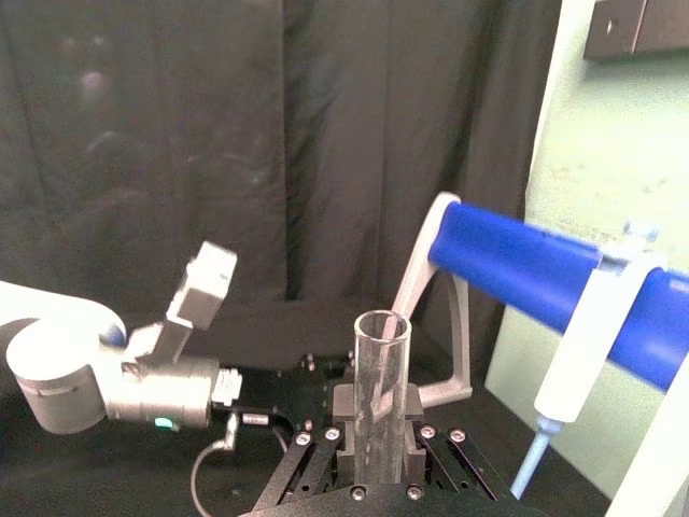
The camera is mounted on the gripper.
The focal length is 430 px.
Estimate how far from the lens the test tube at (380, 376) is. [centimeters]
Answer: 12.7
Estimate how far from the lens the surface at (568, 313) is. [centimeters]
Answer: 31.7
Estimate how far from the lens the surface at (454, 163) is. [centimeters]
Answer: 83.3
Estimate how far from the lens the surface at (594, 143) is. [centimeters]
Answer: 73.6
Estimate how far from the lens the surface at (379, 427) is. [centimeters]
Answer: 13.3
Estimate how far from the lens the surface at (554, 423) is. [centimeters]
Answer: 29.0
